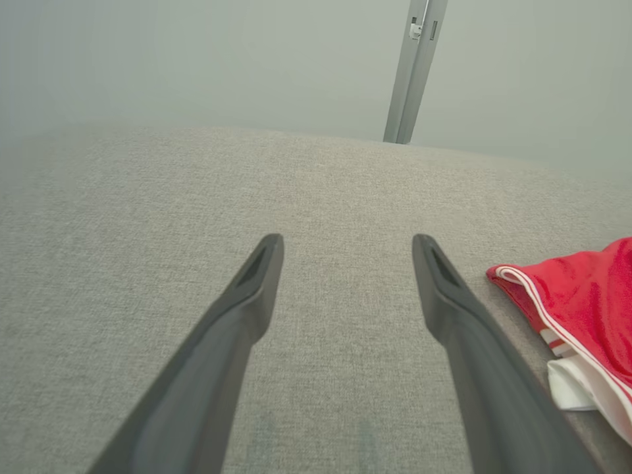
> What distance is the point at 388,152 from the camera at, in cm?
The point at 388,152 sits about 40.3 cm away.
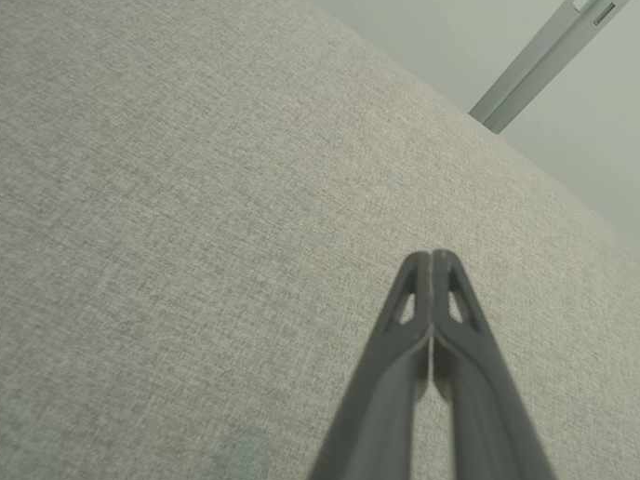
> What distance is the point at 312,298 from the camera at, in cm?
The point at 312,298 sits about 19.4 cm away.
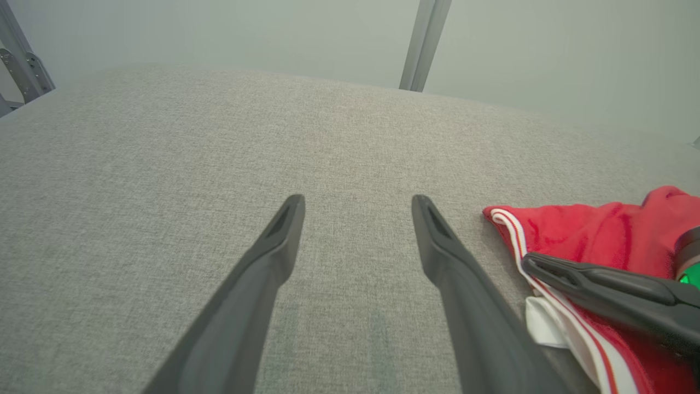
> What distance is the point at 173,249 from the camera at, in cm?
The point at 173,249 sits about 16.1 cm away.
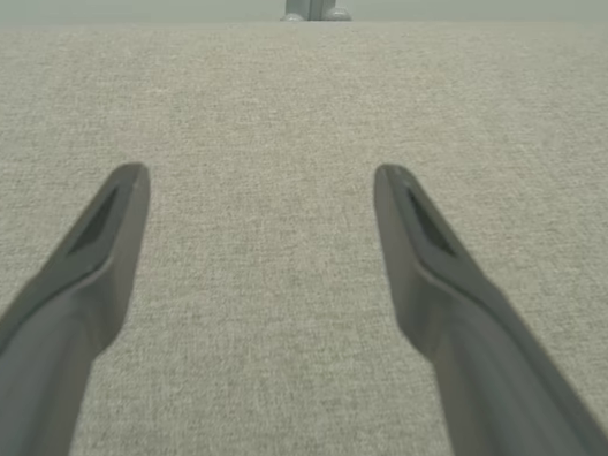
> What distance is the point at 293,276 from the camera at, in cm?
The point at 293,276 sits about 21.6 cm away.
